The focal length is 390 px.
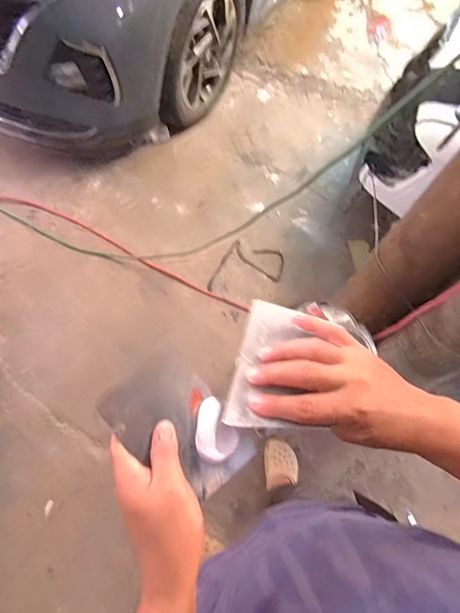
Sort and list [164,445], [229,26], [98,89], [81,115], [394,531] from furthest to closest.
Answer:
[229,26]
[81,115]
[98,89]
[394,531]
[164,445]

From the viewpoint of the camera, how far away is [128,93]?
179.8 cm

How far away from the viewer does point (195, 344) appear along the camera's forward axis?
1.657 m

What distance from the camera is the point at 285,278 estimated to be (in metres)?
1.839

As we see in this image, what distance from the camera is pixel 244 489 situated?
1.399 metres

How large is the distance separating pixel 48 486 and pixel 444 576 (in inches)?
53.62

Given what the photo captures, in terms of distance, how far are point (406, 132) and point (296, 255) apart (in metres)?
0.653

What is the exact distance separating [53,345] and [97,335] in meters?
0.181

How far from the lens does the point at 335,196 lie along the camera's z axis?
2.091 m

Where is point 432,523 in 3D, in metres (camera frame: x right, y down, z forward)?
(0.728, 0.786, 1.418)

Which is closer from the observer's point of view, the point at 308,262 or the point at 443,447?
the point at 443,447

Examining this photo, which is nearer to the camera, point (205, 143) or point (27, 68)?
point (27, 68)

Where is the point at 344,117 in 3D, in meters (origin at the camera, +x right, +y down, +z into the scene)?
(0.680, -1.133, 2.465)

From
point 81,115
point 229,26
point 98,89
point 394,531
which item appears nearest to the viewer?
point 394,531

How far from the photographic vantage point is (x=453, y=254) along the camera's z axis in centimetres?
107.9

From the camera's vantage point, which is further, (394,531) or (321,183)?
(321,183)

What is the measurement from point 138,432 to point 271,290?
1.491 metres

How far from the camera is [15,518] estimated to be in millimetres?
1249

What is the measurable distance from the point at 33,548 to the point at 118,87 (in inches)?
70.14

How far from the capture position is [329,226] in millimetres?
2031

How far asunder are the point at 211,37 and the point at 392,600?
7.656 feet

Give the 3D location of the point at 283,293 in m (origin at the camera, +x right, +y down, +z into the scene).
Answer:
(0.242, -0.055, 1.807)

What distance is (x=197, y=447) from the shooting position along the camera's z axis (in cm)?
34.8
